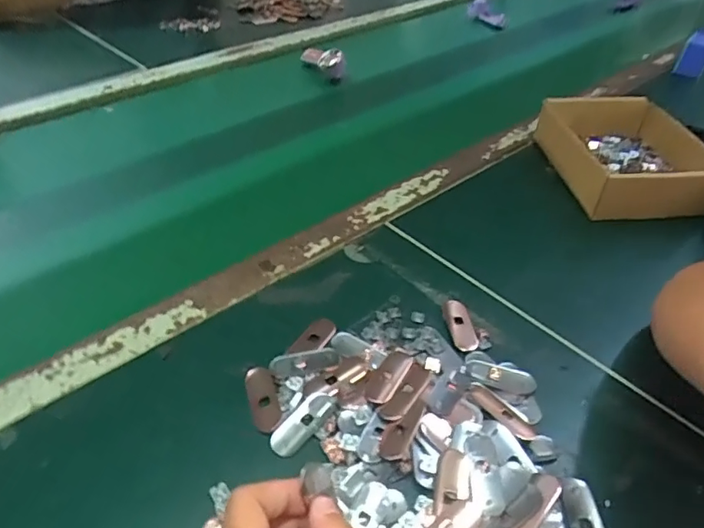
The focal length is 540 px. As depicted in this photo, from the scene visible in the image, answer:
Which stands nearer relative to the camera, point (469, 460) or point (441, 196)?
point (469, 460)

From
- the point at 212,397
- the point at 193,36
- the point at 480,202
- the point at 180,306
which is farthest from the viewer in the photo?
the point at 193,36

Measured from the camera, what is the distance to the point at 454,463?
326 mm

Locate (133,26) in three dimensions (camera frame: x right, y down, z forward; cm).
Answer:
(-38.8, -42.2, 95.8)

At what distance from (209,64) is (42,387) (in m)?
0.563

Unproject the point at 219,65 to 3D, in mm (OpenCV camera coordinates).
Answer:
(-193, -289, 785)

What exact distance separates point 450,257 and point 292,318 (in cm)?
15.6

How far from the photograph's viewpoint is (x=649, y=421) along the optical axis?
1.204 ft

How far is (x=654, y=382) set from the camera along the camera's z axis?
383mm

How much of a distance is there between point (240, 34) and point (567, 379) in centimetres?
81.1

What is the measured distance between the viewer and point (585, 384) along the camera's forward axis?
387mm

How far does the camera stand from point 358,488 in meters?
0.316

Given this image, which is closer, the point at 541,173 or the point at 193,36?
the point at 541,173

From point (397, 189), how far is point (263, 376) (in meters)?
0.266

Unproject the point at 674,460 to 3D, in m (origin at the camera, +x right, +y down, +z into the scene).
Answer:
(0.207, 0.127, 0.347)

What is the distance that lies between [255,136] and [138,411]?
422 millimetres

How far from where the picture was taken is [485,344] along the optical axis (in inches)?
16.08

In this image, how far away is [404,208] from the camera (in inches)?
21.33

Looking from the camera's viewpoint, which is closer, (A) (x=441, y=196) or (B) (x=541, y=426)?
(B) (x=541, y=426)

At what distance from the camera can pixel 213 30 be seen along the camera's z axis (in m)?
0.921

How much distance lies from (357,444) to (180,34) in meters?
0.837

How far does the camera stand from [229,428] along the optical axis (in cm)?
35.0

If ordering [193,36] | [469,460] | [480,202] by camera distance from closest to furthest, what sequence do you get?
[469,460] < [480,202] < [193,36]
